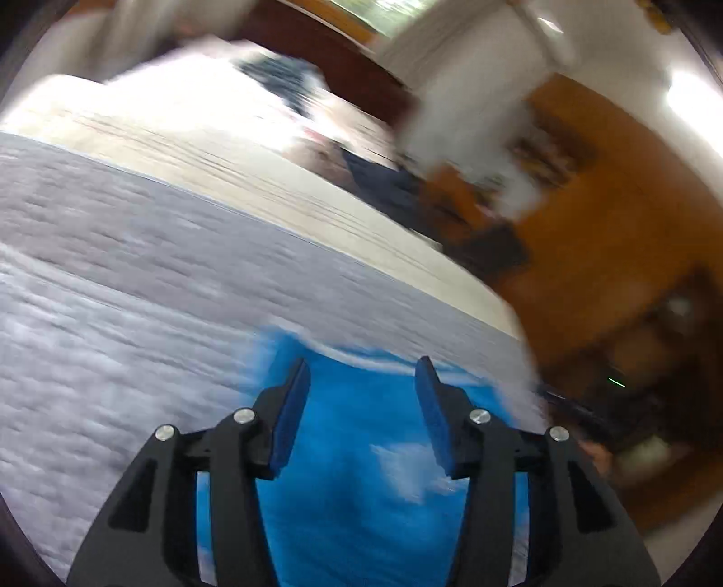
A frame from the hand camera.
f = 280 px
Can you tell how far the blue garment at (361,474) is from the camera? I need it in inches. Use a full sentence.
The blue garment at (361,474) lies at roughly 8.2 inches from the camera.
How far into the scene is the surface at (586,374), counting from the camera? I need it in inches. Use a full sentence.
Relative to the camera, the surface at (586,374) sits at a depth of 55.6 inches.
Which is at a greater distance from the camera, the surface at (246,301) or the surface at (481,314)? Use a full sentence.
Of the pair the surface at (246,301) and the surface at (481,314), the one farther out is the surface at (481,314).
